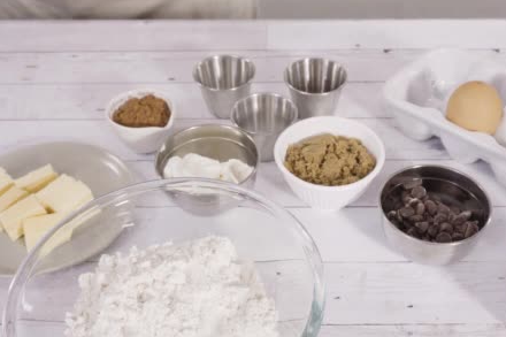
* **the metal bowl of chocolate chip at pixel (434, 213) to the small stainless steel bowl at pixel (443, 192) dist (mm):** 40
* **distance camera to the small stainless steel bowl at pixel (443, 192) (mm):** 750
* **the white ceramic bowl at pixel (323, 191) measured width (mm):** 89
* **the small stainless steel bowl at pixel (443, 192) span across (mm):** 85
